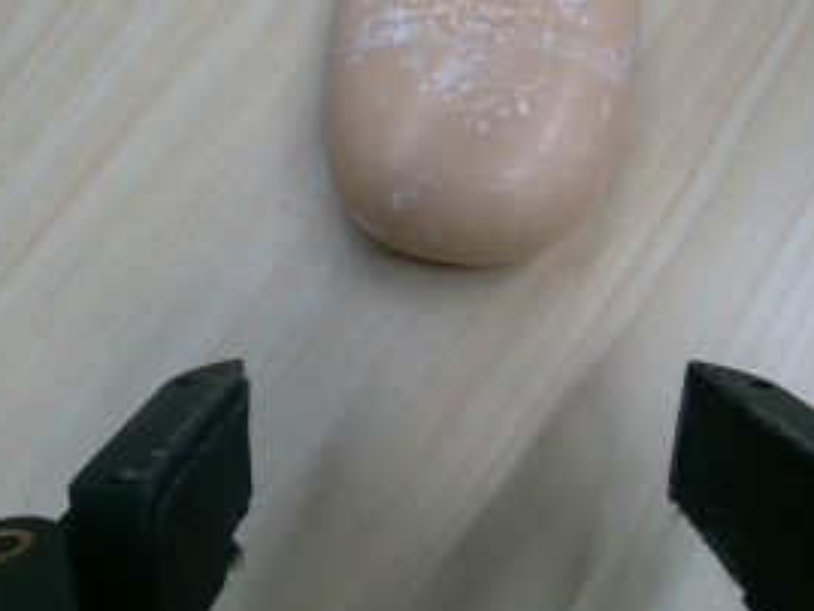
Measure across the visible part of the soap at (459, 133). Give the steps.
True span ≈ 5.2 cm
Edge pixels: (325, 133), (615, 133)
Span in pixels = 615 - 325 = 290 px
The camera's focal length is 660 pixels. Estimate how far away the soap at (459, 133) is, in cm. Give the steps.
Depth = focal length · true span / span in pixels = 660 · 5.2 / 290 = 11.8 cm
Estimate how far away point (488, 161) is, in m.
0.111
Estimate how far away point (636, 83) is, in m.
0.142
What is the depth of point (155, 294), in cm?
13.5
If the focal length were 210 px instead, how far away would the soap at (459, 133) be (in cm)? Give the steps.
Depth = focal length · true span / span in pixels = 210 · 5.2 / 290 = 3.8 cm
